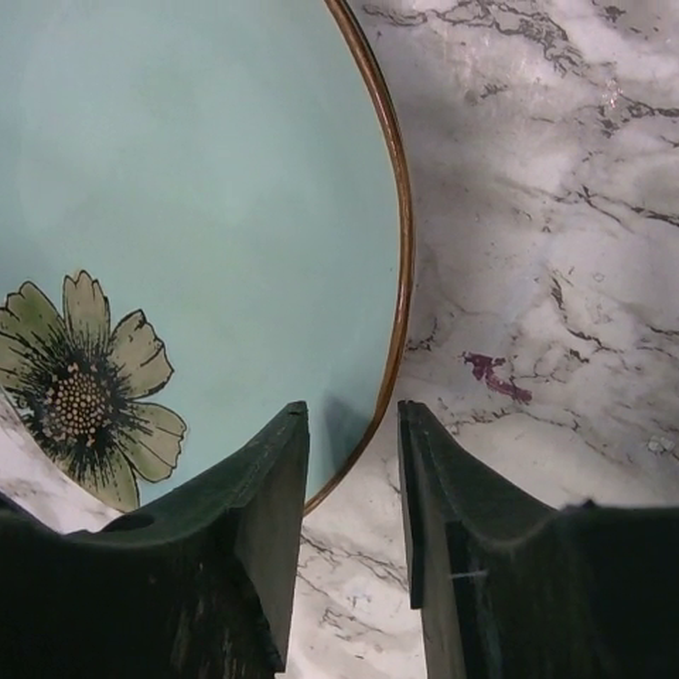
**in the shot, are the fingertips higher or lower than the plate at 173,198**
Lower.

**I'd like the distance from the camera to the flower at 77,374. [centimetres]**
21.1

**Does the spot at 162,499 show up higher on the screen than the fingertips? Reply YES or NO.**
NO.

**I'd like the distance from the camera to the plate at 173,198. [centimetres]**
18.6

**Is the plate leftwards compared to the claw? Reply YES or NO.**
YES.

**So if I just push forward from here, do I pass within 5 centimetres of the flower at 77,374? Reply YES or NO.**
NO.

